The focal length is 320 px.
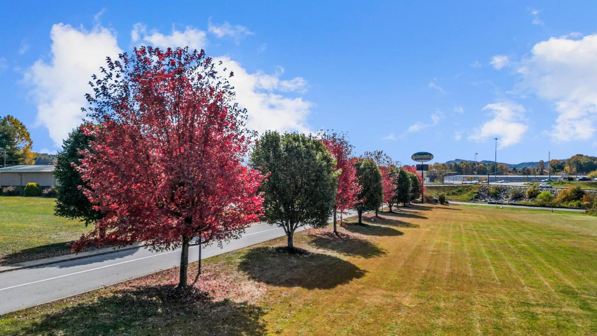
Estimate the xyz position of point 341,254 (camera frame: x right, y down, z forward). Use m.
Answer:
(3.06, 6.12, 22.50)

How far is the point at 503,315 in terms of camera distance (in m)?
12.5

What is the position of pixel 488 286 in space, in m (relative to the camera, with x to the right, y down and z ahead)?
(9.69, 6.07, 16.20)

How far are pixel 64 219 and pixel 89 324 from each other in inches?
1174

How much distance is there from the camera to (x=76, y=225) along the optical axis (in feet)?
98.7

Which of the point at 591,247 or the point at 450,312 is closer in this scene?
the point at 450,312

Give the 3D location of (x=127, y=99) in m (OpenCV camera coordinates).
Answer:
(-5.96, -2.39, 11.03)

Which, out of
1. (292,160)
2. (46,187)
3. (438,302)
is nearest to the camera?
(438,302)

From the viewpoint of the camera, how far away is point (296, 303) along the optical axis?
12.9 meters

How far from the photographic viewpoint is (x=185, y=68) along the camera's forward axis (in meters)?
11.7

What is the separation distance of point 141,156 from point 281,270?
9924 millimetres

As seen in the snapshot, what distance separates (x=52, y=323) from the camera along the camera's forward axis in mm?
9422

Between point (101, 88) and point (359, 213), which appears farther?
point (359, 213)

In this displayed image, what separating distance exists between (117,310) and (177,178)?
4.83 m

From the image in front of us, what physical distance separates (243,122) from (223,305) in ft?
23.1

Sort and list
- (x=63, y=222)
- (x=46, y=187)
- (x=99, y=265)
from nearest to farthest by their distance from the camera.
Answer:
(x=99, y=265), (x=63, y=222), (x=46, y=187)

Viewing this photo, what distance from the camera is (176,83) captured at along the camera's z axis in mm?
11445

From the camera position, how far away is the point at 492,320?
39.3ft

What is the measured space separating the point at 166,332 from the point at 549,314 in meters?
14.4

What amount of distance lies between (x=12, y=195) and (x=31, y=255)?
51.8 meters

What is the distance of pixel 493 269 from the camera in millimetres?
19703

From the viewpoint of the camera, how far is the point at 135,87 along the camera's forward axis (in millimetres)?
11211

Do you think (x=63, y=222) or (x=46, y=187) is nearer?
(x=63, y=222)
